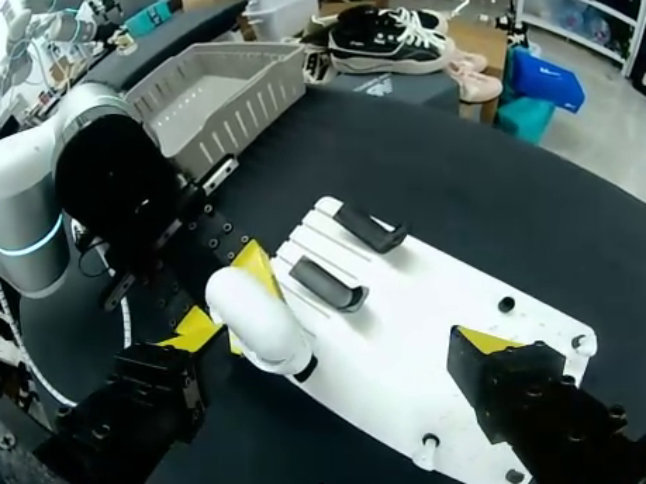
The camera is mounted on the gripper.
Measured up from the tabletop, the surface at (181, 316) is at 121 millimetres.
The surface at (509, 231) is 0 millimetres above the tabletop.
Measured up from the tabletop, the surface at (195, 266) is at 119 millimetres.
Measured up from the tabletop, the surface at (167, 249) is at 121 millimetres.
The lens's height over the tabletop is 243 millimetres.
